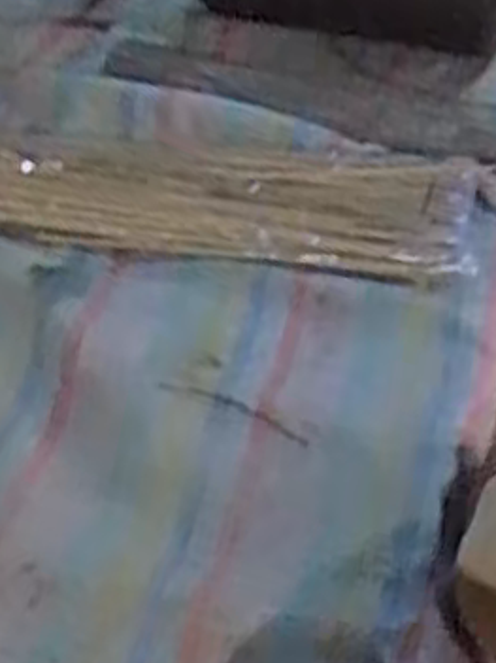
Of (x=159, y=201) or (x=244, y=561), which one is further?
(x=159, y=201)

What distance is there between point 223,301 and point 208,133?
0.102 m

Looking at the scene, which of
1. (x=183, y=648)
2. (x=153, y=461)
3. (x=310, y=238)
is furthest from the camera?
(x=310, y=238)

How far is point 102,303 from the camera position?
50.7 centimetres

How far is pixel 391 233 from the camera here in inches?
19.87

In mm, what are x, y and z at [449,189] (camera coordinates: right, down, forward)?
(89, -62, 520)

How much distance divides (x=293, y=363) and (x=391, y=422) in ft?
0.156

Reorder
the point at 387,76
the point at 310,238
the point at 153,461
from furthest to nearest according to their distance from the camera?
the point at 387,76, the point at 310,238, the point at 153,461

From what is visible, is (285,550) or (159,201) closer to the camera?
(285,550)

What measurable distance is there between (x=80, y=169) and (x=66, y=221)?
2.8cm

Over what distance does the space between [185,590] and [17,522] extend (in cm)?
7.4

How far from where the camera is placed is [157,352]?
19.15 inches

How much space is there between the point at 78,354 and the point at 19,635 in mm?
125

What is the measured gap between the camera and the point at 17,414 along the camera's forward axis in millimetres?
480

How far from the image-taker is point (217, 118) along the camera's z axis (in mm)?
569

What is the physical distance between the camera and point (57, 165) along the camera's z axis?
55.0cm

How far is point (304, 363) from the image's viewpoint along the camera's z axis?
47.8 cm

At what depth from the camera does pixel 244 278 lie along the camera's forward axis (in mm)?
505

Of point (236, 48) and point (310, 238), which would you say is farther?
point (236, 48)

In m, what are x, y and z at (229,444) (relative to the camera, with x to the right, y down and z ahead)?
(-0.007, 0.044, 0.457)

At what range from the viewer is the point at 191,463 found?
0.453 meters

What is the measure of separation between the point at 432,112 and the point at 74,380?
0.207 meters

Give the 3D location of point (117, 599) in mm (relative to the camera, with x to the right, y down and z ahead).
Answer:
(-47, 96, 418)
